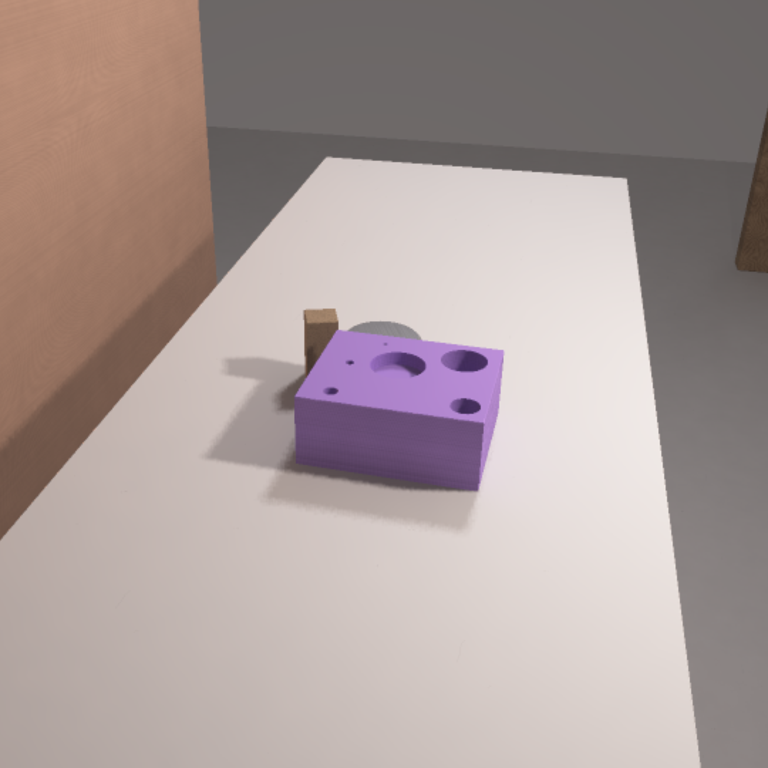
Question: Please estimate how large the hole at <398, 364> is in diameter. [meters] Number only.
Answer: 0.052

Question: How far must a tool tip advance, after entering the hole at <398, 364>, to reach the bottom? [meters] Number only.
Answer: 0.013

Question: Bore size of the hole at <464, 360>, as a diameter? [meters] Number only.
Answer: 0.044

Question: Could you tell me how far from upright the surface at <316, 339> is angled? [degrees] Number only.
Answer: 0

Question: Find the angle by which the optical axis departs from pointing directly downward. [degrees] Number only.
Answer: 61

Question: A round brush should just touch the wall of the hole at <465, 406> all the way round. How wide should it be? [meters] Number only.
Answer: 0.026

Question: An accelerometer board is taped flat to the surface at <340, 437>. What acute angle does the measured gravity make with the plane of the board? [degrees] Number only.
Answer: 0

